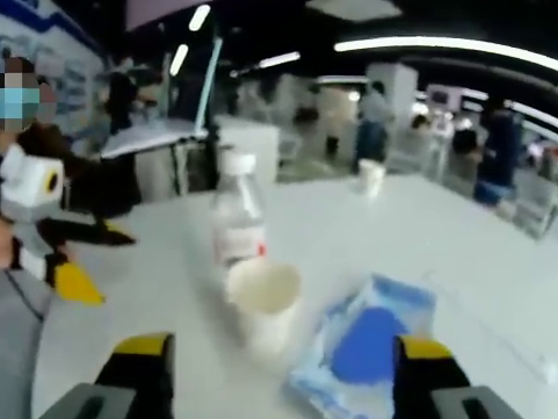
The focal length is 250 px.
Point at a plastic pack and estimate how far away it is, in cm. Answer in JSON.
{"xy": [343, 375], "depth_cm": 20.0}
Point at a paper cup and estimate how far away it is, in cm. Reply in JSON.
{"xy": [263, 288], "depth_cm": 24.7}
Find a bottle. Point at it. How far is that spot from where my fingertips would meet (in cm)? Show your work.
Where the fingertips would meet: pixel (300, 329), depth ≈ 12.8 cm
Bottle: pixel (238, 203), depth ≈ 22.4 cm
Forward = object depth − fingertip depth = 22.4 − 12.8 = 9.6 cm
Right of the fingertips ≈ -5.0 cm
Down from the fingertips ≈ -7.9 cm
Distance = √(forward² + right² + down²) = √(9.6² + (-5.0)² + (-7.9)²) = 13.4 cm
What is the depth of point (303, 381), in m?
0.192
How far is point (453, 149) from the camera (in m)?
1.726
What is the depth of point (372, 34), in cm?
311.0
